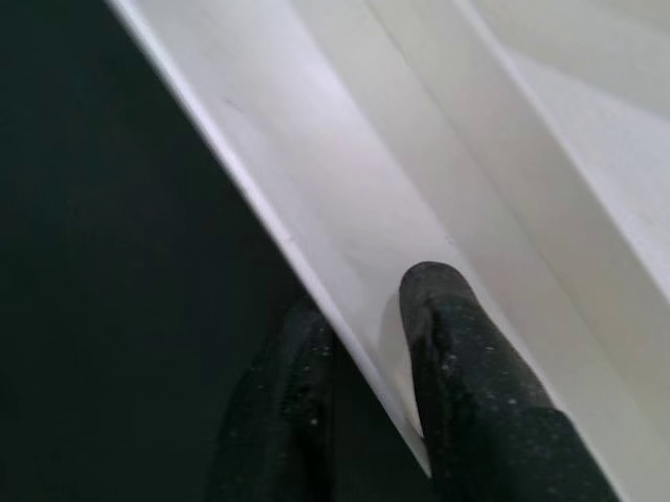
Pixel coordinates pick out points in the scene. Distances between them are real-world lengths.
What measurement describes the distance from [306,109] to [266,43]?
2.7cm

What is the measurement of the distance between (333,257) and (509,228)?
0.184 feet

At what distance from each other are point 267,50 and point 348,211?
61 millimetres

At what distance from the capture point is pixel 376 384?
98mm

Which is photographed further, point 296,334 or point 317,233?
point 317,233

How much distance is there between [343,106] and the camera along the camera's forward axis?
13.8 cm

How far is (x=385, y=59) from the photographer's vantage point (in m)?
0.14

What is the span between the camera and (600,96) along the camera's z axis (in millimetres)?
138

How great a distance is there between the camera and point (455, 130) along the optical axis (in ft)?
0.46

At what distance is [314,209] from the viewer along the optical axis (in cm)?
12.9

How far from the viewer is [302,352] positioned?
7.2cm

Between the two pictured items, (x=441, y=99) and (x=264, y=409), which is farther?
(x=441, y=99)

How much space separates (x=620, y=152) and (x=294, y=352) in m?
0.13

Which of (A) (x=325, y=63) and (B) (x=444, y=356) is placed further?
(A) (x=325, y=63)

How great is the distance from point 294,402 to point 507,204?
0.329 feet

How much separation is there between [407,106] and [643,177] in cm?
7.7

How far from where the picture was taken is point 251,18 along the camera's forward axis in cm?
13.9

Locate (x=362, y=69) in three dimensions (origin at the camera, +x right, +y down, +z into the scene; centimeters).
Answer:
(0.9, -5.9, 14.1)

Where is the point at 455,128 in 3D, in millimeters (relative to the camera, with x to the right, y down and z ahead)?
(40, -39, 139)

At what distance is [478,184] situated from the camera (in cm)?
13.6

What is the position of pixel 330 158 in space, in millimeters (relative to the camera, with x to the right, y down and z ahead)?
(-2, -28, 134)
